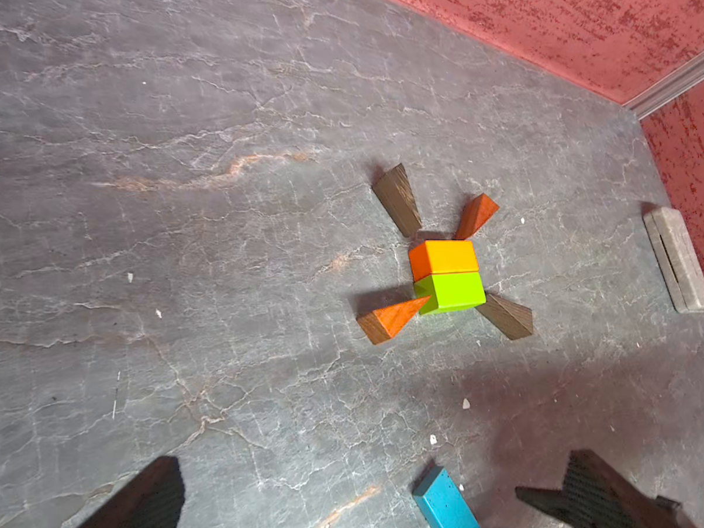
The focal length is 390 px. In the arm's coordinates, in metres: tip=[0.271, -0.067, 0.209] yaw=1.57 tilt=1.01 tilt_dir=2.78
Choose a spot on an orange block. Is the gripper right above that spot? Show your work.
Orange block: at (439, 255)
Going straight down, the gripper lands at: (222, 460)
Offset right in the picture ≈ 0.164 m
Offset up in the picture ≈ 0.157 m
Picture right, in the arm's axes = (cos(yaw), sin(yaw)) = (cos(1.57), sin(1.57)) = (0.001, 1.000)
Picture up, in the arm's axes = (-sin(yaw), cos(yaw)) = (-1.000, 0.001)
Move = offset right × picture right + offset up × picture up = 0.164 × (0.001, 1.000) + 0.157 × (-1.000, 0.001) = (-0.157, 0.164) m
Target = tip + move = (0.271, -0.067) + (-0.157, 0.164) = (0.114, 0.097) m
Length of the move = √((-0.157)² + 0.164²) = 0.227 m
Lined up (within 0.02 m)? 0.227 ≥ 0.02, so no
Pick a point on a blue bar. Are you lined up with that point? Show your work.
Blue bar: at (455, 525)
Going straight down, the gripper lands at: (222, 460)
Offset right in the picture ≈ 0.174 m
Offset up in the picture ≈ -0.045 m
Picture right, in the arm's axes = (cos(yaw), sin(yaw)) = (cos(1.57), sin(1.57)) = (0.001, 1.000)
Picture up, in the arm's axes = (-sin(yaw), cos(yaw)) = (-1.000, 0.001)
Move = offset right × picture right + offset up × picture up = 0.174 × (0.001, 1.000) + (-0.045) × (-1.000, 0.001) = (0.045, 0.174) m
Target = tip + move = (0.271, -0.067) + (0.045, 0.174) = (0.316, 0.107) m
Length of the move = √(0.045² + 0.174²) = 0.180 m
Lined up (within 0.02 m)? 0.180 ≥ 0.02, so no
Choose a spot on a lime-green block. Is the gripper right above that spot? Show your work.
Lime-green block: at (455, 289)
Going straight down, the gripper lands at: (222, 460)
Offset right in the picture ≈ 0.180 m
Offset up in the picture ≈ 0.129 m
Picture right, in the arm's axes = (cos(yaw), sin(yaw)) = (cos(1.57), sin(1.57)) = (0.001, 1.000)
Picture up, in the arm's axes = (-sin(yaw), cos(yaw)) = (-1.000, 0.001)
Move = offset right × picture right + offset up × picture up = 0.180 × (0.001, 1.000) + 0.129 × (-1.000, 0.001) = (-0.129, 0.180) m
Target = tip + move = (0.271, -0.067) + (-0.129, 0.180) = (0.142, 0.113) m
Length of the move = √((-0.129)² + 0.180²) = 0.221 m
Lined up (within 0.02 m)? 0.221 ≥ 0.02, so no
